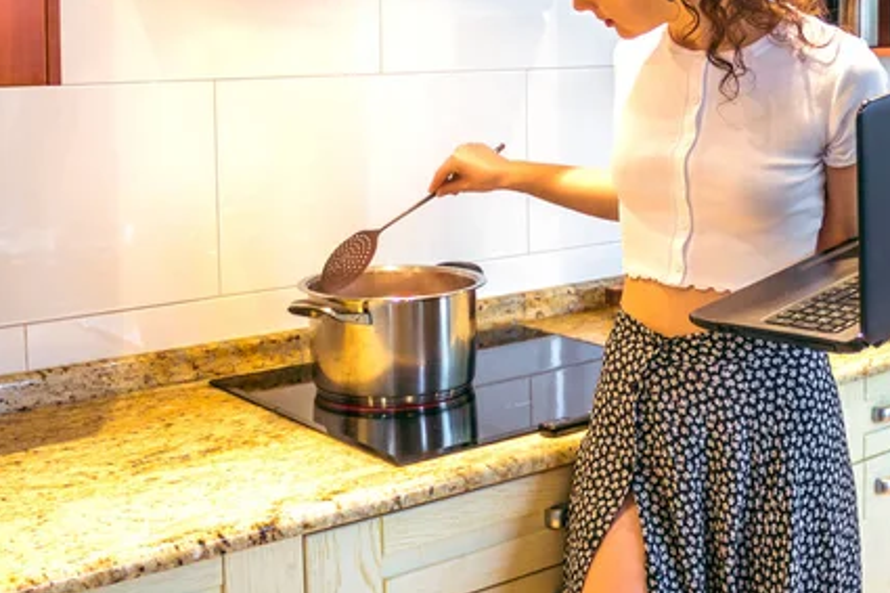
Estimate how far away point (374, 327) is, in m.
2.029
